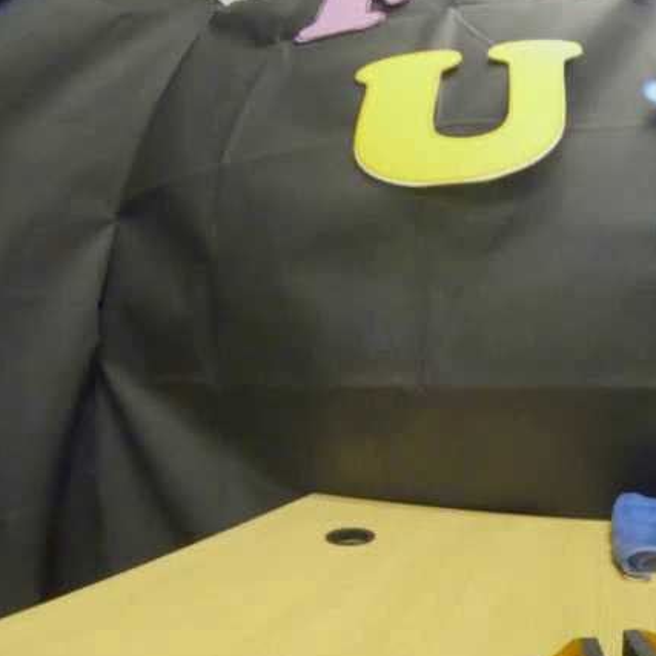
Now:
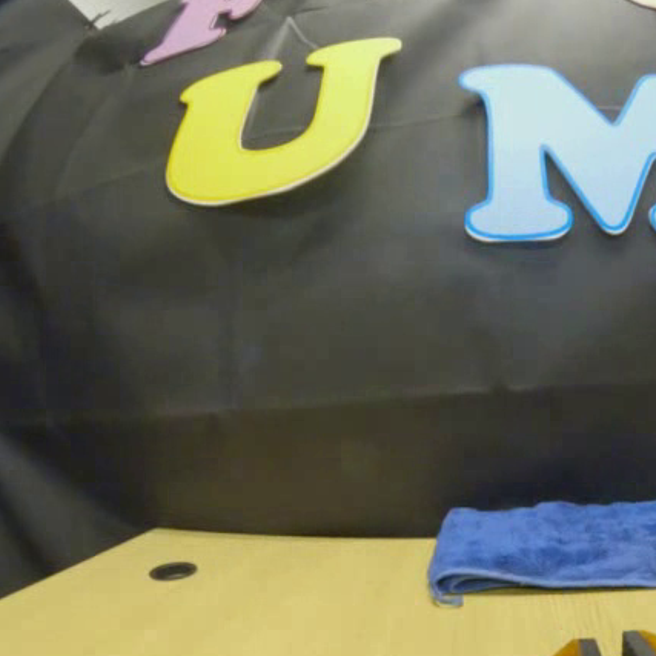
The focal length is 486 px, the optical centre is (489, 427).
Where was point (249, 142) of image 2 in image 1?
[442, 128]
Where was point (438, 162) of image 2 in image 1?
[629, 168]
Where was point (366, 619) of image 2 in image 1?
[564, 589]
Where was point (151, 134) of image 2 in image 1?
[327, 110]
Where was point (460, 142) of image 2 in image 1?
[648, 151]
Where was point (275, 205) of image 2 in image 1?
[473, 192]
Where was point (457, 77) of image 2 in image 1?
[640, 88]
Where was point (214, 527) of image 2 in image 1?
[383, 497]
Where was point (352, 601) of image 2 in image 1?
[544, 572]
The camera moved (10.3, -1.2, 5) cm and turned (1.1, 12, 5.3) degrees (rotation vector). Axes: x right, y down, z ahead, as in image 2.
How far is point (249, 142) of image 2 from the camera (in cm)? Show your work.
Same point in image 1: (442, 128)
Lens distortion: too large to triangulate
Depth ≈ 51.8 cm
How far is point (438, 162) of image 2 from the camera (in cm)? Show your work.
Same point in image 1: (629, 168)
Lens distortion: too large to triangulate
Depth ≈ 54.3 cm
